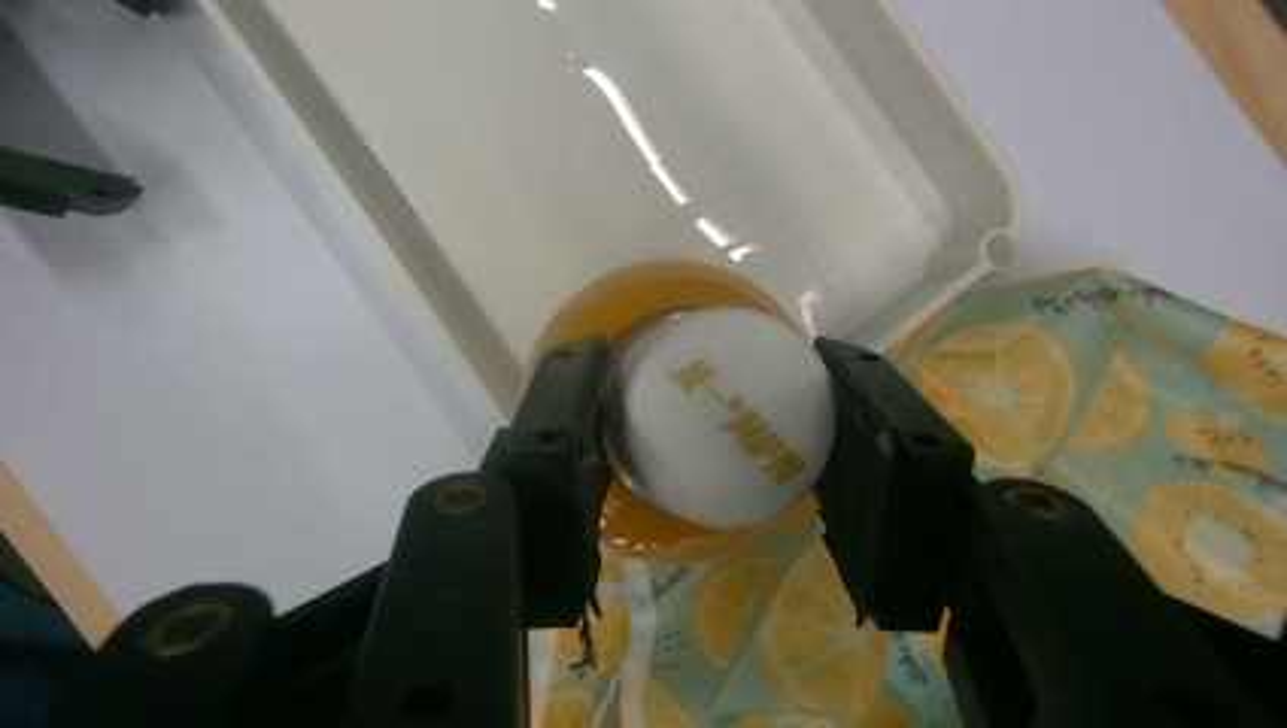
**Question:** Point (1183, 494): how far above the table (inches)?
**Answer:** 2.5 inches

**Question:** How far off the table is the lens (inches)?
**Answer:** 10.2 inches

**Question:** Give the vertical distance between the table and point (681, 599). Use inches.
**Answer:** 2.5 inches

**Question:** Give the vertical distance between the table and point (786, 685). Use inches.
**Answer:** 3.5 inches

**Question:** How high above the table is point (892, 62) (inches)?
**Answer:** 1.0 inches

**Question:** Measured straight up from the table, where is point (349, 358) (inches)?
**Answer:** 0.0 inches

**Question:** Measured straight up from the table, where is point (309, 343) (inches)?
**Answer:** 0.0 inches

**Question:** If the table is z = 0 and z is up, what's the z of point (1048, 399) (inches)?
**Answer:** 2.6 inches

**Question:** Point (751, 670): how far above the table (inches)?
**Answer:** 3.4 inches

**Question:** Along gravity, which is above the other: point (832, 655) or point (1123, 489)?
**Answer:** Point (832, 655)

